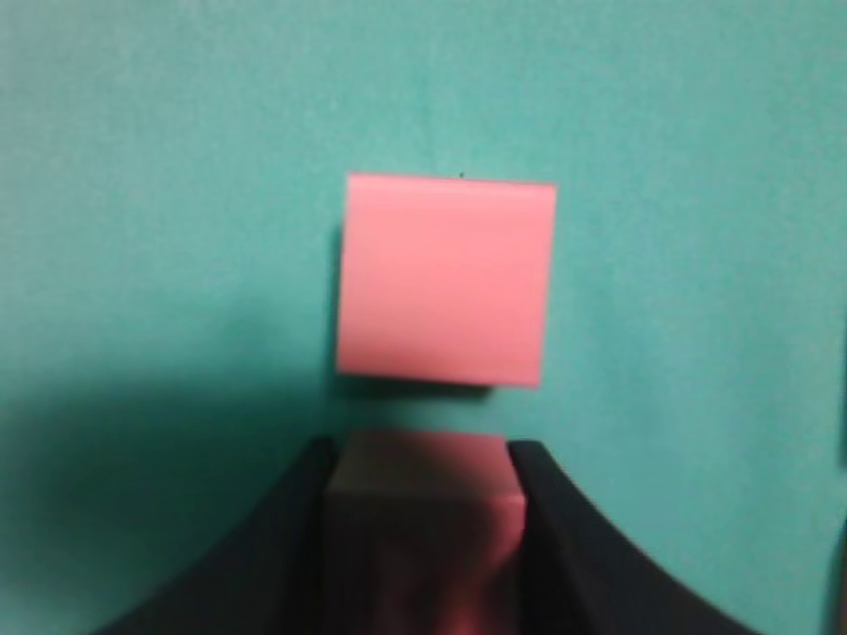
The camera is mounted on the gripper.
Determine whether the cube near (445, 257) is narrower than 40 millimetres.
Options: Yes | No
Yes
